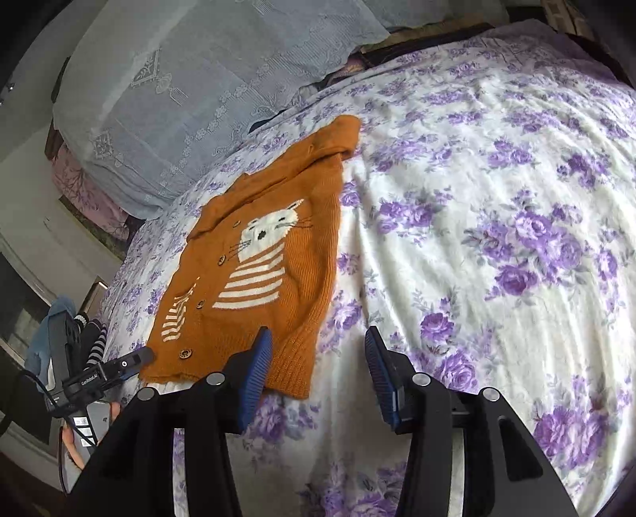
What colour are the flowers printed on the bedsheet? Purple
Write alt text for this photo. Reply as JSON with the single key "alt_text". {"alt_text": "A small knitted garment with a striped white animal on it lies on a floral bedsheet, with black gripper fingers in the foreground."}
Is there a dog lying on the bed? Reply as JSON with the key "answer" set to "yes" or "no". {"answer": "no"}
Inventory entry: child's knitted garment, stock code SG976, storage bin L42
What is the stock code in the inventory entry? The stock code is SG976.
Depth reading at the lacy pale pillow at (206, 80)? 22.9 in.
